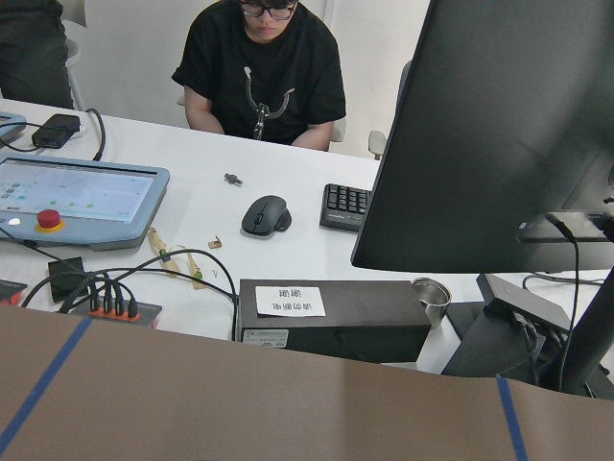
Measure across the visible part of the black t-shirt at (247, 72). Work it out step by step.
Real size ≈ 51.7 cm
Endpoints: (176, 71), (341, 74)
Size in pixels = √((341 - 176)² + (74 - 71)²) = 165 px
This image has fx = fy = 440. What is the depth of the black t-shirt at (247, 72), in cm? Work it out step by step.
Distance = focal length × real size / size in pixels = 440 × 51.7 / 165 = 137.9 cm
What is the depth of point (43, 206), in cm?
67.6
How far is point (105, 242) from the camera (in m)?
0.634
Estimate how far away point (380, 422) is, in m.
0.376
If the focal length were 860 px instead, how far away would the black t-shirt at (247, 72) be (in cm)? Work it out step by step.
Distance = focal length × real size / size in pixels = 860 × 51.7 / 165 = 269.5 cm
